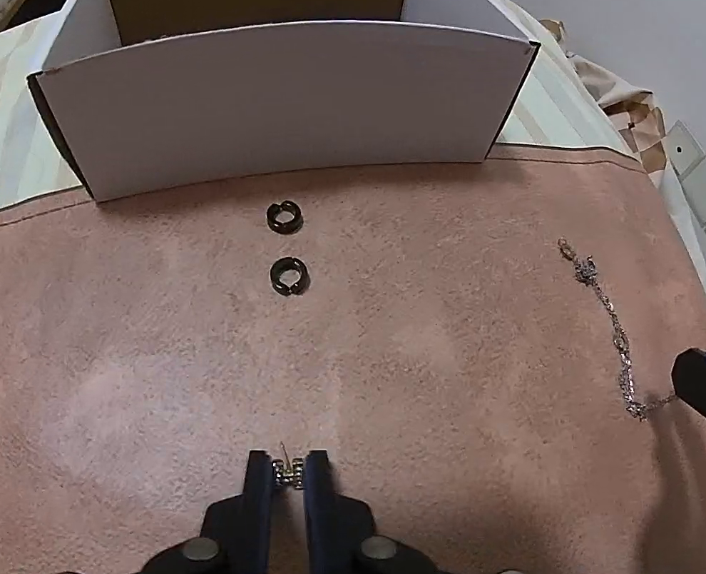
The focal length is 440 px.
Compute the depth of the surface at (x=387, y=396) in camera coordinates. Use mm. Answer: Around 136 millimeters.
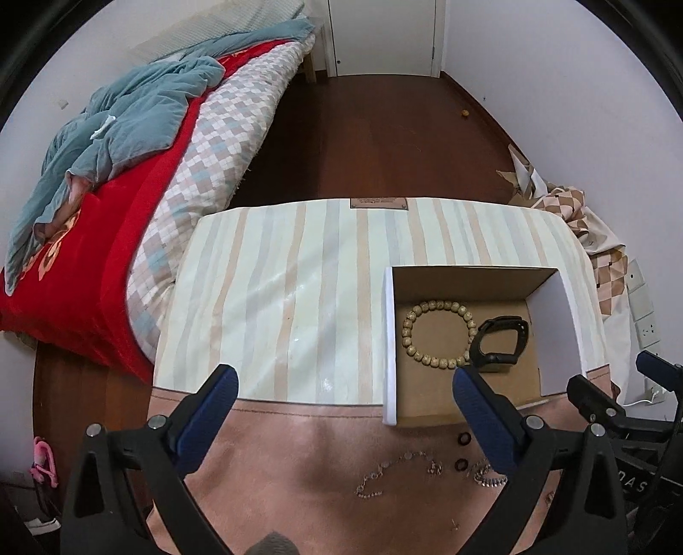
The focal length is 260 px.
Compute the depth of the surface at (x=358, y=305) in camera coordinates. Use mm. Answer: Around 262 millimeters.
